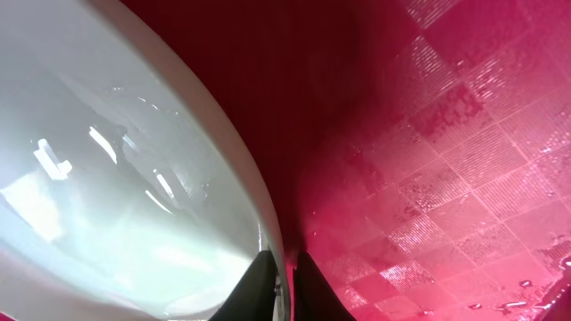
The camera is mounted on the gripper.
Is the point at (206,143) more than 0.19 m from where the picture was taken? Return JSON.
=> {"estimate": false}
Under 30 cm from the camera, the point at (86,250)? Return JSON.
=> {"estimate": true}
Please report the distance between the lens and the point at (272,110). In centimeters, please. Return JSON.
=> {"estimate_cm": 7.2}
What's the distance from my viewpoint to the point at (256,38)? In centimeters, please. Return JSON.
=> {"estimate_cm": 6.4}
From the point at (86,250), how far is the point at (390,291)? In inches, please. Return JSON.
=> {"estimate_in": 5.0}
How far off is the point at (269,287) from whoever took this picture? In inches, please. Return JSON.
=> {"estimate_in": 2.9}
